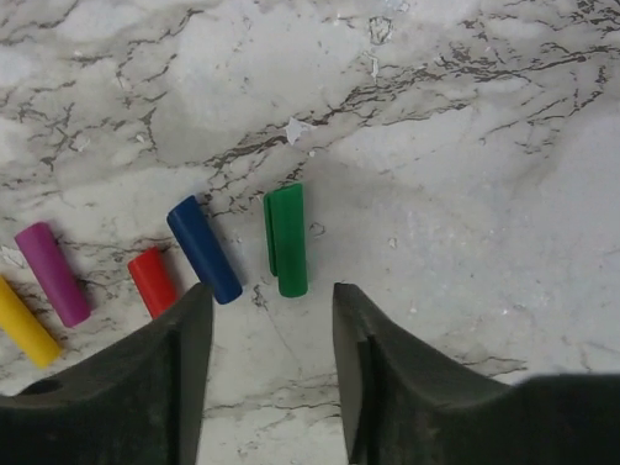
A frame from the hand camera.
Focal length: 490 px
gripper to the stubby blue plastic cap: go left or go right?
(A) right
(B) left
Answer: (B)
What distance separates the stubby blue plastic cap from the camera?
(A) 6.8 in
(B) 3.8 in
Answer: (A)
